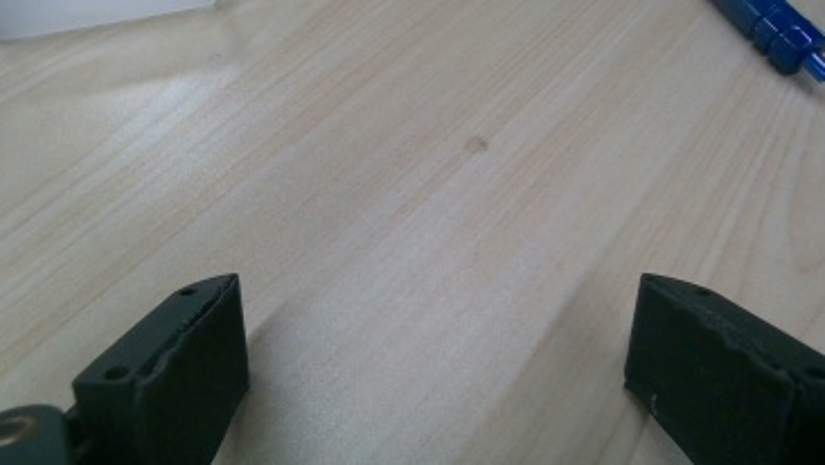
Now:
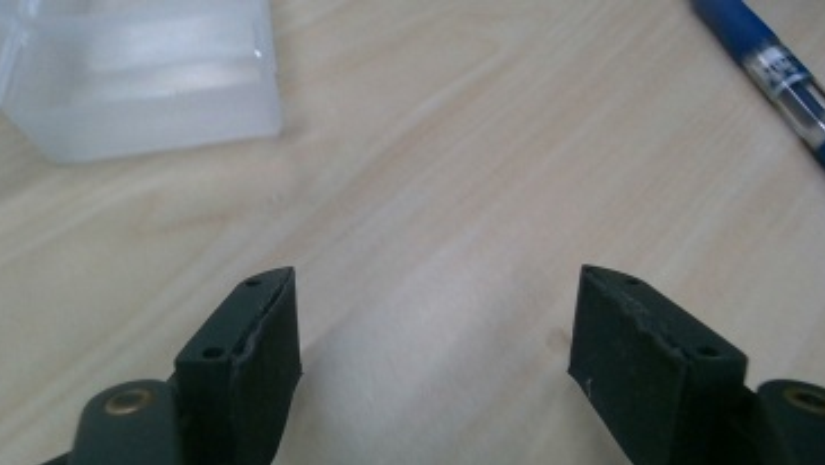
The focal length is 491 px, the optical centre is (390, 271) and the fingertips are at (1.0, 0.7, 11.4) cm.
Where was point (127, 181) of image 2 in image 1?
[72, 52]
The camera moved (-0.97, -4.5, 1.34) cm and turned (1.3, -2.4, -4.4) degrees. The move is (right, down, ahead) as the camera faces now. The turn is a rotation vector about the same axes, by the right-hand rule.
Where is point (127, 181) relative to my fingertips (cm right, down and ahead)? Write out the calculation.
In image 1: (72, 52)
Lens distortion: small
Without the rotation = (72, 52) rotated by (-1.3, 2.4, 4.4) degrees = (120, 48)
Parallax in y = 48 - 181 = -133 px
Pixels from centre = 48 - 271 = -223 px
Depth = (focal length * move down - pixels from centre * move ahead) / parallax = (491 * (-4.5) - (-223) * 1.34) / (-133) = (-2209.5 - (-298.82)) / (-133) = -1910.68 / (-133) = 14.4 cm
Right of the camera = (x - centre x) * depth / focal length = (127 - 390) * 14.4 / 491 = -7.7 cm
Down from the camera = (y - centre y) * depth / focal length = (181 - 271) * 14.4 / 491 = -2.6 cm
From the fingertips = (right, down, depth) - fingertips = (-7.7, -2.6, 14.4) - (1.0, 0.7, 11.4) = (-8.7, -3.3, 3.0) cm
Would the fingertips close on that exact spot? no
